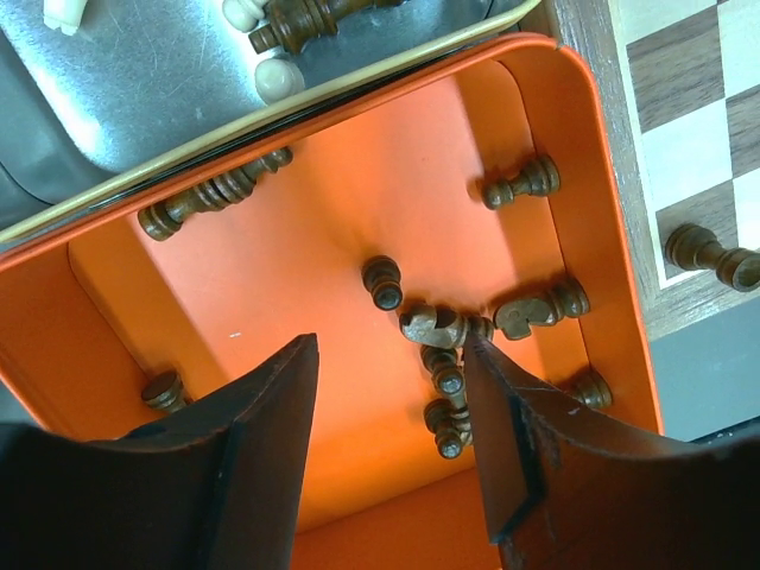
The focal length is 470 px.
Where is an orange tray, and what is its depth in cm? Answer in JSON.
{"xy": [109, 308], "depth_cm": 18.3}
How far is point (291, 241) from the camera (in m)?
0.18
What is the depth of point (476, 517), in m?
0.21
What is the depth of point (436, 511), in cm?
22.0
